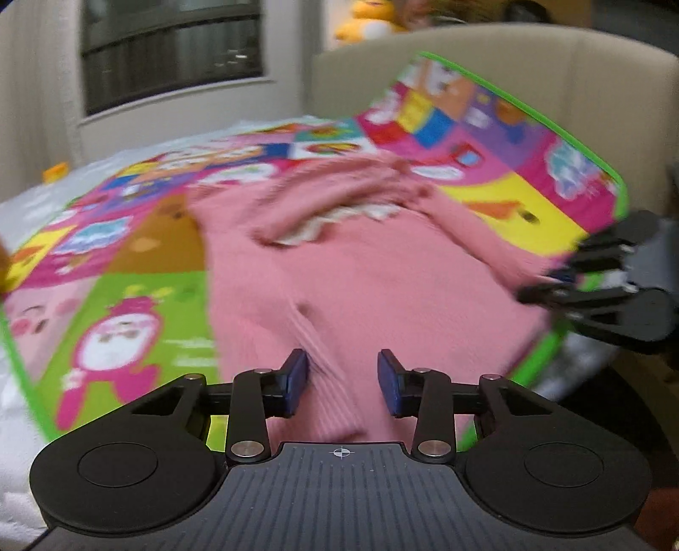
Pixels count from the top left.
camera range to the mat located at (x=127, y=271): 0.270 meters
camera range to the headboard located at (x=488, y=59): 0.452 meters
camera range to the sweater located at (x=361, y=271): 0.253 meters
